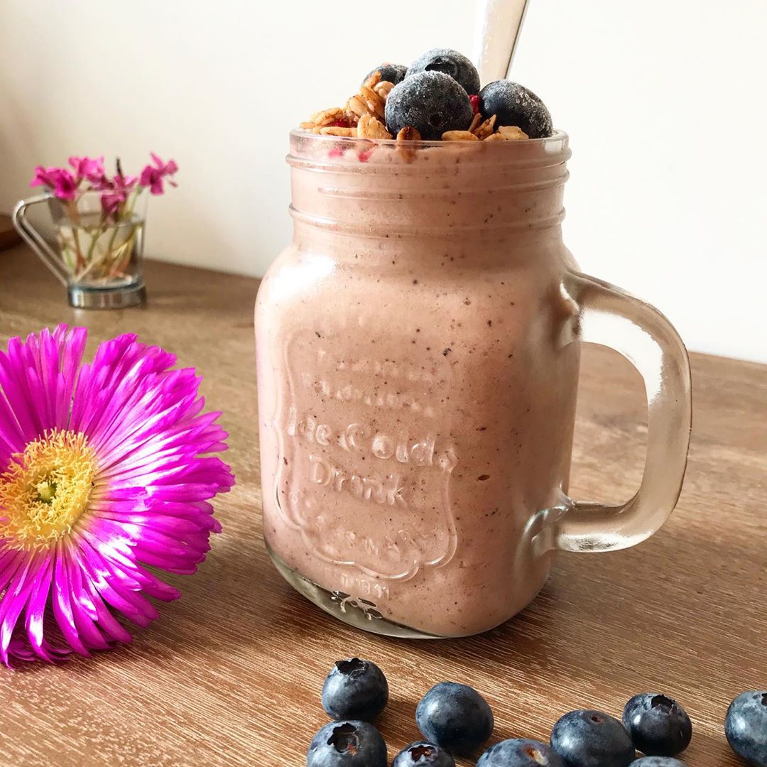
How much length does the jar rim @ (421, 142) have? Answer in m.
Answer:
Around 0.069 meters long.
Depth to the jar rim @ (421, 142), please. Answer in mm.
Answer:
306 millimeters from the camera.
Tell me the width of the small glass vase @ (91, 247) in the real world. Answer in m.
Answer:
0.077 meters, roughly.
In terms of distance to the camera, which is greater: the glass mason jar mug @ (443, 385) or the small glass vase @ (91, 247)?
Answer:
My answer is the small glass vase.
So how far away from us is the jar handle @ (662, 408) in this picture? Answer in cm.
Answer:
Looks like 33.5 centimeters.
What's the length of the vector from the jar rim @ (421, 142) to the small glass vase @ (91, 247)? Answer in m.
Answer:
It comes to 0.378 meters.
